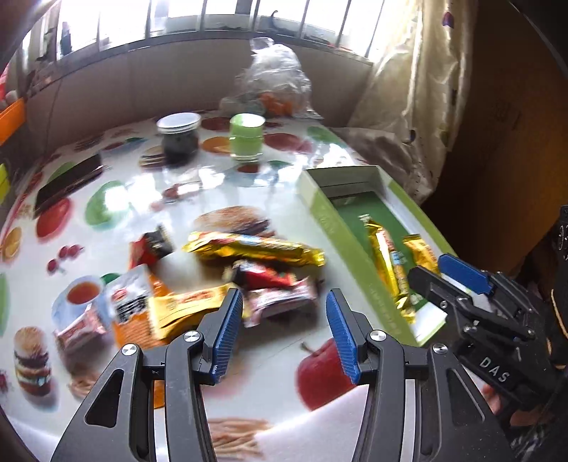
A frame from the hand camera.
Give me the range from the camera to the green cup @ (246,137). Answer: Roughly 29.9 centimetres.
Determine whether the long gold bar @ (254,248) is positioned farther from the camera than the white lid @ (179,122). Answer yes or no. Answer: no
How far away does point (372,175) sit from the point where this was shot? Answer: I'd estimate 33.6 centimetres.
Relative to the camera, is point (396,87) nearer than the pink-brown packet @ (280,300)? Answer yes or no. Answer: no
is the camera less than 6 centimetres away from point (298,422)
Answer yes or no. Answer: no
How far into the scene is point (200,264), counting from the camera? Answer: Looks like 20.5 centimetres.
